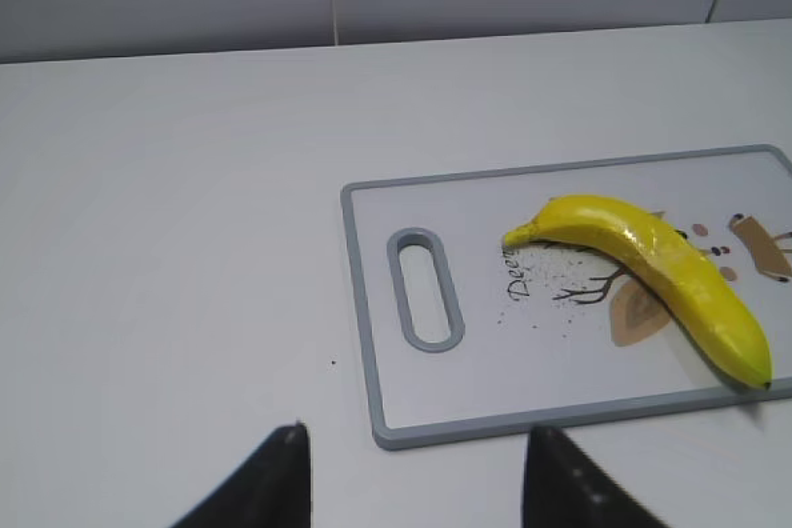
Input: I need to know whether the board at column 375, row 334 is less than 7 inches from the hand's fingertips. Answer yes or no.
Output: no
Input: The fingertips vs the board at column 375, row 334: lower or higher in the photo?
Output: lower
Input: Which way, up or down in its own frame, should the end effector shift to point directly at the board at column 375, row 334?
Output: down
